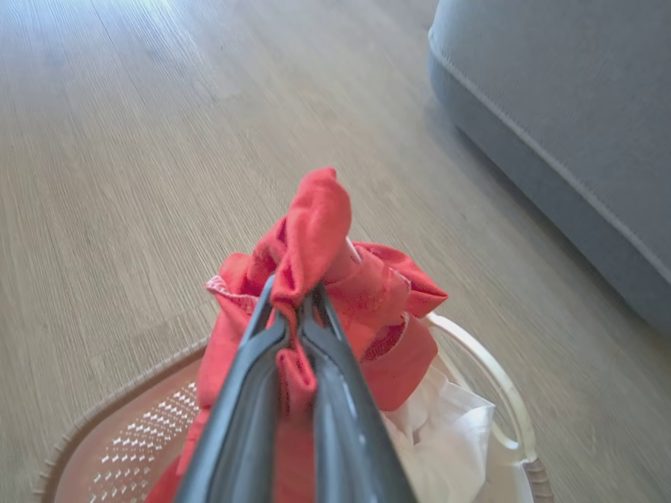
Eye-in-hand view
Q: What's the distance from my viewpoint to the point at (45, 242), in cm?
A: About 39.5 centimetres.
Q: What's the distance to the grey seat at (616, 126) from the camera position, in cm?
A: About 34.3 centimetres.
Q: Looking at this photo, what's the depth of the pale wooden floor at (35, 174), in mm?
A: About 431 millimetres.
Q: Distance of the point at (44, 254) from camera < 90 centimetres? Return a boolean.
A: True
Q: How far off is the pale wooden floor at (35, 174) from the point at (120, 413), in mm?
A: About 413 millimetres.
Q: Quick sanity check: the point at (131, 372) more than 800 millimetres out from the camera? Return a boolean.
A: False
